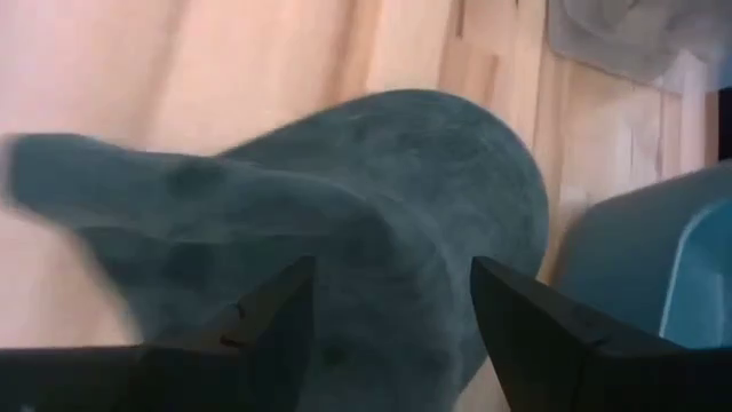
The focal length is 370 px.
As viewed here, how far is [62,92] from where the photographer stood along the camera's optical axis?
153mm

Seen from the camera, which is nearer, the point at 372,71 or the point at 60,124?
the point at 60,124

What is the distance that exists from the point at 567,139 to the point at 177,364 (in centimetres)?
26.4

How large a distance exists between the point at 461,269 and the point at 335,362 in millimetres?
65

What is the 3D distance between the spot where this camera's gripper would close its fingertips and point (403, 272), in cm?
3.5

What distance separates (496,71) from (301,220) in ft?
0.557

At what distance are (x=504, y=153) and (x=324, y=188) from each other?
0.099 metres

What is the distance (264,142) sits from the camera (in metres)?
0.172

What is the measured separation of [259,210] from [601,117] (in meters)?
0.247

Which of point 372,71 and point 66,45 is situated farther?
point 372,71

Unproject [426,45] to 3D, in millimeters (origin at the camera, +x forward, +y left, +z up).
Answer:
(215, -36, 95)

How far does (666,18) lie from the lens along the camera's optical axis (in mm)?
246

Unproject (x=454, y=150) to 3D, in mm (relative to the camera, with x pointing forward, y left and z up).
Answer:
(173, -42, 27)

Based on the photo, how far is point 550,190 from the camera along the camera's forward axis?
23.4 centimetres

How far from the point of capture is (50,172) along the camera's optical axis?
116 mm

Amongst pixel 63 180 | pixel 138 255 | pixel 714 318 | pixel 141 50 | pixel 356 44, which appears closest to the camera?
pixel 63 180

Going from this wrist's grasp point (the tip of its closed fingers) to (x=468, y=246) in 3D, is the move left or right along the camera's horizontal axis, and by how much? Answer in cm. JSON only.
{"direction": "right", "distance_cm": 3.5}

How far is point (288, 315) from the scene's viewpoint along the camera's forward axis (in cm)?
7.5

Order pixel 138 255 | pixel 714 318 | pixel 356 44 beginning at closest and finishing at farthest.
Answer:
pixel 138 255
pixel 356 44
pixel 714 318

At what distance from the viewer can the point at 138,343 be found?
0.492 ft

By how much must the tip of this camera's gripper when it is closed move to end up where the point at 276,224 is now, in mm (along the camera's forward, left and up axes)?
(22, 41, 13)

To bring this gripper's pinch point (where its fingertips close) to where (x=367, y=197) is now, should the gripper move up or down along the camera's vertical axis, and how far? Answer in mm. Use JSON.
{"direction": "up", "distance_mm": 23}

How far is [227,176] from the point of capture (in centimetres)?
12.4

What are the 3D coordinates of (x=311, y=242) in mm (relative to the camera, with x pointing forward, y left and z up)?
(136, 19, -12)

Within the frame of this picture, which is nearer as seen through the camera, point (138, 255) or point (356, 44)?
point (138, 255)

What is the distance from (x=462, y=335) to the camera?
16.1 cm

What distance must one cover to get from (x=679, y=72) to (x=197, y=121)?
1.128 ft
